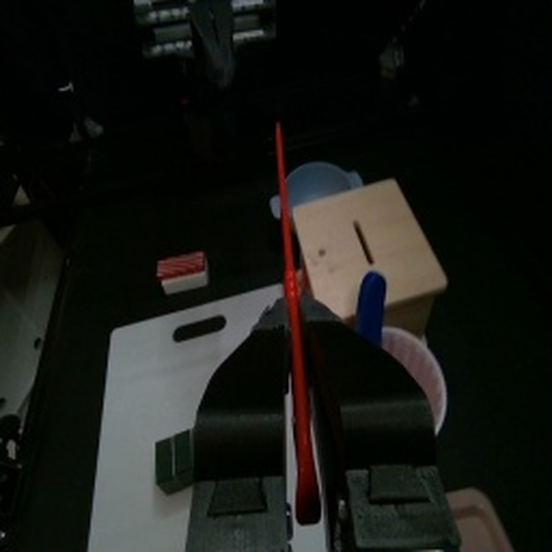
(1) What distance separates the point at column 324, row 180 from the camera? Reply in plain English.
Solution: Close to 55.1 centimetres.
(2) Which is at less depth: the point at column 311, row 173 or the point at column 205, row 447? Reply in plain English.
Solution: Closer: the point at column 205, row 447
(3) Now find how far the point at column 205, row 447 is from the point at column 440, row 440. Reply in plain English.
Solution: approx 37.3 centimetres
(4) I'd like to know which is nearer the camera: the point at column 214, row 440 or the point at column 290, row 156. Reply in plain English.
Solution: The point at column 214, row 440 is closer to the camera.
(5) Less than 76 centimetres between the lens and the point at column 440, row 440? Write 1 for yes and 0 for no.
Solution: 1
